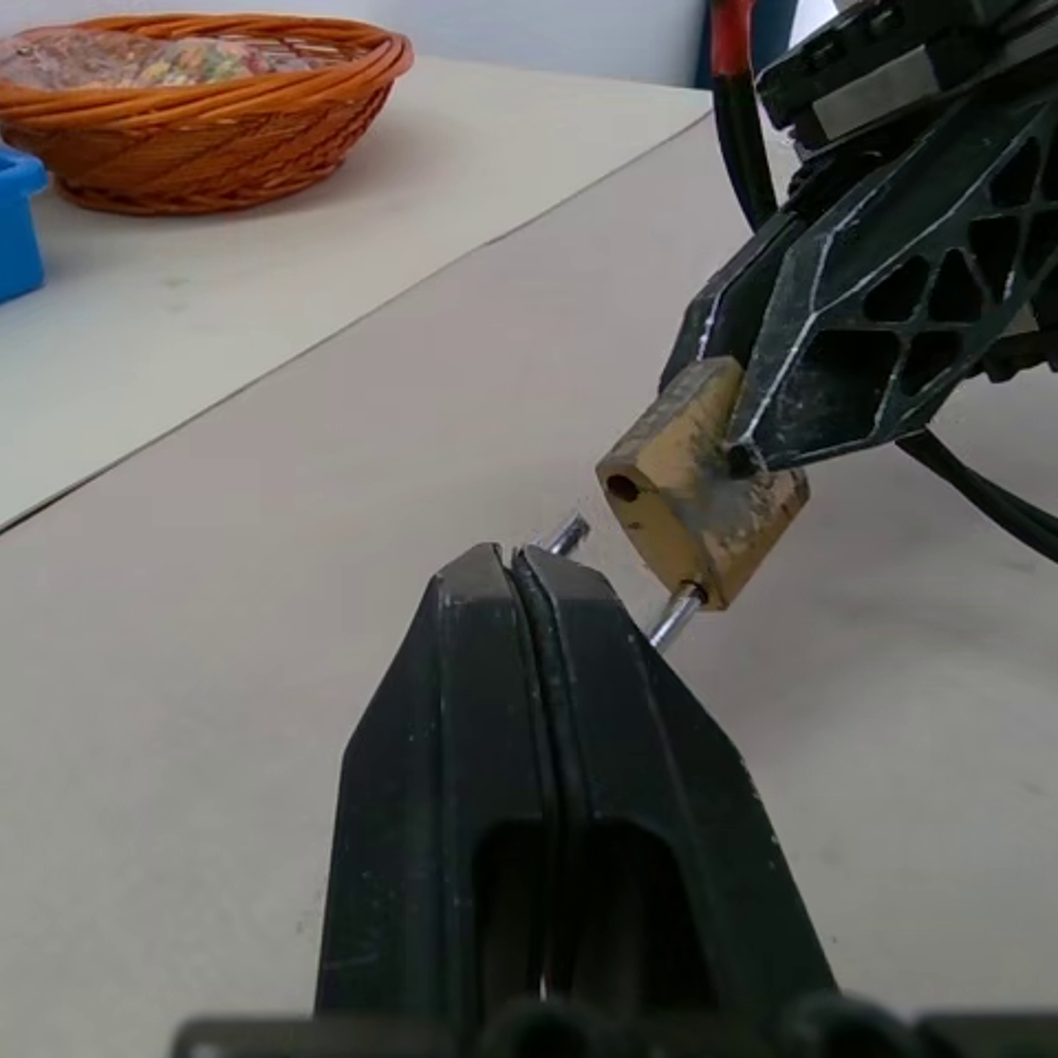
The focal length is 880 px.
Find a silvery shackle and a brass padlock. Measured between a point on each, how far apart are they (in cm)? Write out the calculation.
Silvery shackle: pixel (675, 609), depth ≈ 11.6 cm
Brass padlock: pixel (702, 488), depth ≈ 11.0 cm
Gap across the image ≈ 1.6 cm
Depth gap = 11.6 - 11.0 = 0.6 cm
Total distance = √(gap across the image² + depth gap²) = √(1.6² + 0.6²) = 1.7 cm
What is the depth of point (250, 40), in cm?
59.1
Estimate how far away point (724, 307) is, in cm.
12.9
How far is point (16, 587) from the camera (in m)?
0.27
